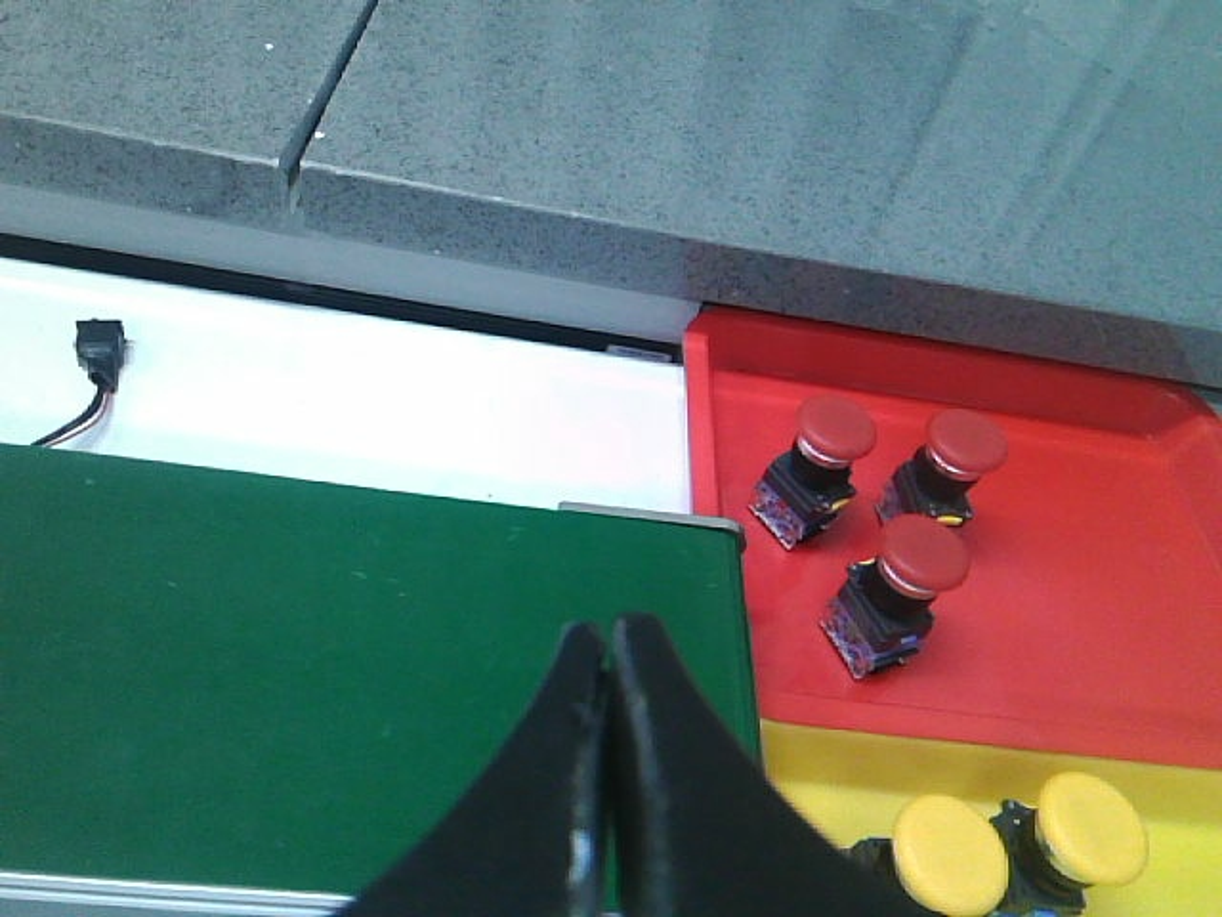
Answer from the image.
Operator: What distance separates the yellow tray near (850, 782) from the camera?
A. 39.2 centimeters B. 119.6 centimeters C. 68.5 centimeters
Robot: A
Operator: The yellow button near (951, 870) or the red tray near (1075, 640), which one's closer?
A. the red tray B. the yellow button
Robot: B
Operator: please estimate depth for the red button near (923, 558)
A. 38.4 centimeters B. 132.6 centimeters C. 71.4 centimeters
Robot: A
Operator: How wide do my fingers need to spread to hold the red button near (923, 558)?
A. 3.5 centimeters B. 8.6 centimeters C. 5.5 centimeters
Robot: A
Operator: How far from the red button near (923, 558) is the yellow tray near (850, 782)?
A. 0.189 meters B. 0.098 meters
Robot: B
